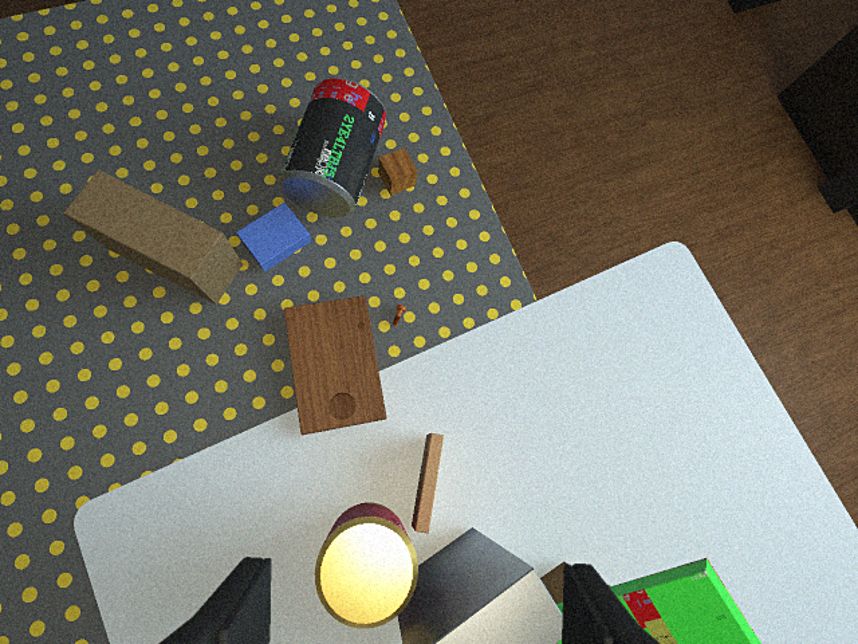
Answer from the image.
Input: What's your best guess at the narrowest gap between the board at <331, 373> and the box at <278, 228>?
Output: 4.5 cm
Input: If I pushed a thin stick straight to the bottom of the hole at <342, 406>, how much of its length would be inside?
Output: 0.9 cm
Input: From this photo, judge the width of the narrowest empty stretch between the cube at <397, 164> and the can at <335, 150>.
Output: 0.5 cm
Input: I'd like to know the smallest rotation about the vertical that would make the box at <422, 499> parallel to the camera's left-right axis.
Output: 80°
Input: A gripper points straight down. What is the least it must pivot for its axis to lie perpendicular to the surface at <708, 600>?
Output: 42°
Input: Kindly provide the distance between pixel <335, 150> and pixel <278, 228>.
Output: 9.3 cm
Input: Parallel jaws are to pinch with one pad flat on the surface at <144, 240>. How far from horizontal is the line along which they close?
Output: 90°
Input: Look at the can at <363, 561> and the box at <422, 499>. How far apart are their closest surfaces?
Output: 0.7 cm
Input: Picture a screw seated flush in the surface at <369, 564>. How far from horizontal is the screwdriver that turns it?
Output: 90°
